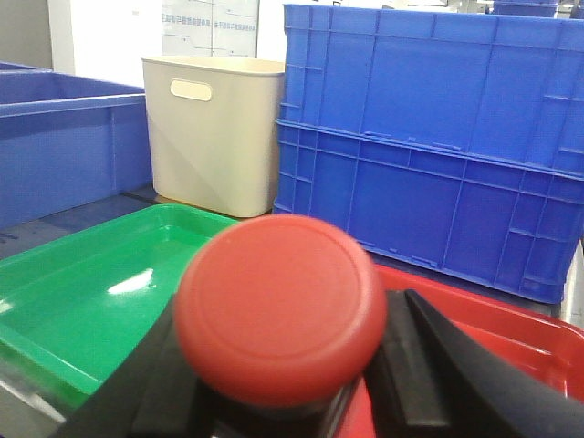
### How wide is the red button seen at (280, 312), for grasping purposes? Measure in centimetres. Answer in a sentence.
The true width of the red button seen at (280, 312) is 3.8 centimetres.

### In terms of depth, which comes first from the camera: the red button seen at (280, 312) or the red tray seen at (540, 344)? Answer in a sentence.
Between the red button seen at (280, 312) and the red tray seen at (540, 344), the one closer to the camera is the red button.

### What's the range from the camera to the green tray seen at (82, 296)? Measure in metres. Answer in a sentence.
The range from the camera to the green tray seen at (82, 296) is 0.494 metres.

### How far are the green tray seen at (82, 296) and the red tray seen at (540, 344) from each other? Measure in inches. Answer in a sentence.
From the green tray seen at (82, 296) to the red tray seen at (540, 344) it is 19.2 inches.

